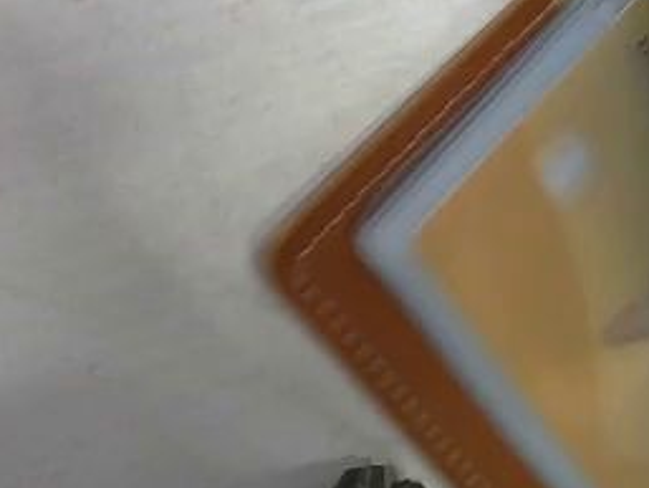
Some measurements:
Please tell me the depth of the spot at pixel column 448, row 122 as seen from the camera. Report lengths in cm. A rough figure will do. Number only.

14

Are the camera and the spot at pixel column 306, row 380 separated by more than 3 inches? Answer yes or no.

yes

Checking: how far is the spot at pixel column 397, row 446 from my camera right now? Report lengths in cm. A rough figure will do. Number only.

15

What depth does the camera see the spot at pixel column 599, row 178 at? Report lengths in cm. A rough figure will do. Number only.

14

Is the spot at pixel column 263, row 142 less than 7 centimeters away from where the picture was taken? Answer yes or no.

no

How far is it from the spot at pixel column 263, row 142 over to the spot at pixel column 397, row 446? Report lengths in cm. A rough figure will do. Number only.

5

